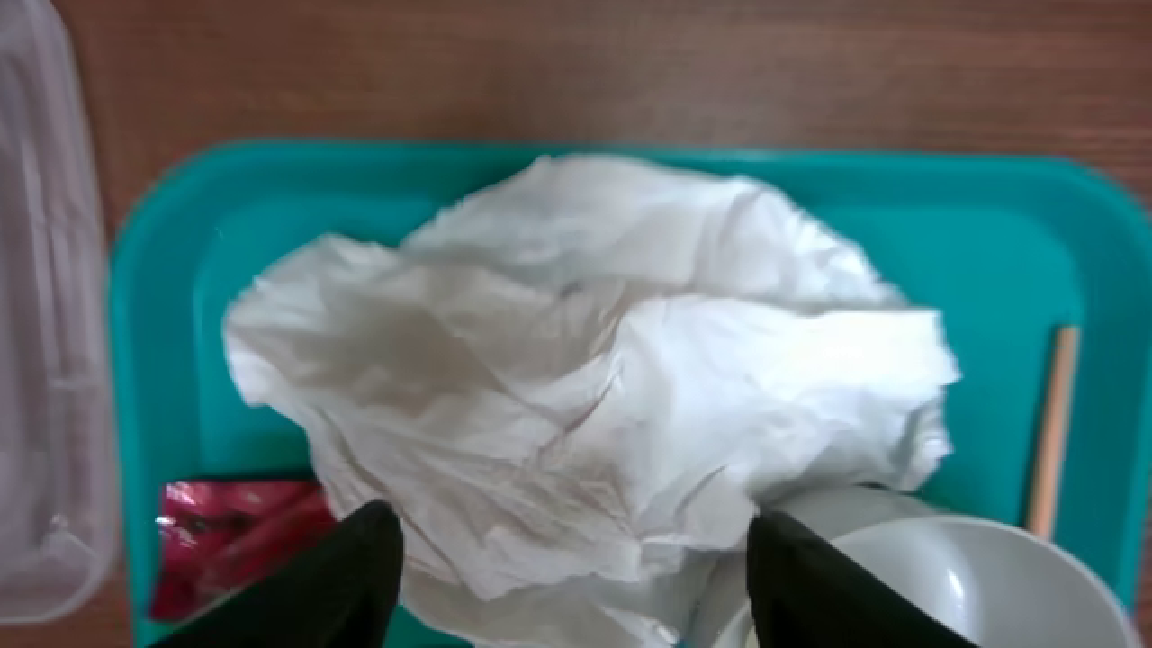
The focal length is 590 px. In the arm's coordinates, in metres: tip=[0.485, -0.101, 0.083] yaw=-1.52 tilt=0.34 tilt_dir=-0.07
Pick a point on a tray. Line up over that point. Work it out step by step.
Tray: pixel (1005, 236)
Going straight down, the gripper lands at: (565, 428)
Offset right in the image: about 0.131 m
Offset up in the image: about 0.051 m
Image right, in the arm's axes = (cos(yaw), sin(yaw)) = (cos(-1.52), sin(-1.52)) = (0.051, -0.999)
Image up, in the arm's axes = (-sin(yaw), cos(yaw)) = (0.999, 0.051)
Move = offset right * image right + offset up * image up = 0.131 * (0.051, -0.999) + 0.051 * (0.999, 0.051) = (0.058, -0.128) m
Target = tip + move = (0.485, -0.101) + (0.058, -0.128) = (0.543, -0.229) m
Distance to move = sqrt(0.058^2 + (-0.128)^2) = 0.141 m
Already lined up (within 0.02 m)? 0.141 >= 0.02, so no
